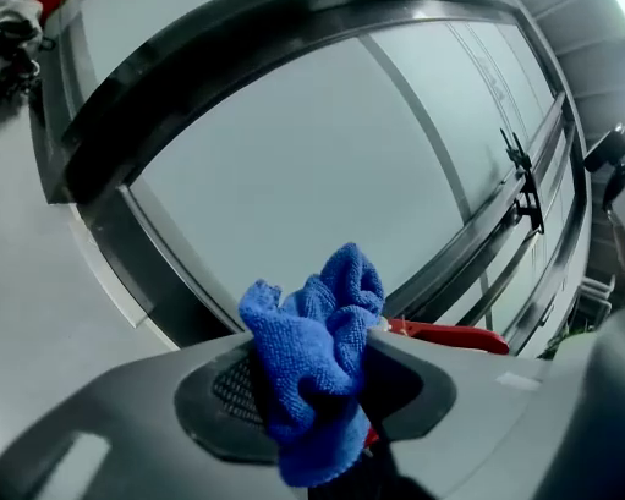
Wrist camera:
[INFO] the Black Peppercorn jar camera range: Black Peppercorn jar not found
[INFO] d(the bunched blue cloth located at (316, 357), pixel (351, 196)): 36.2 centimetres
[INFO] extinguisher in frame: no
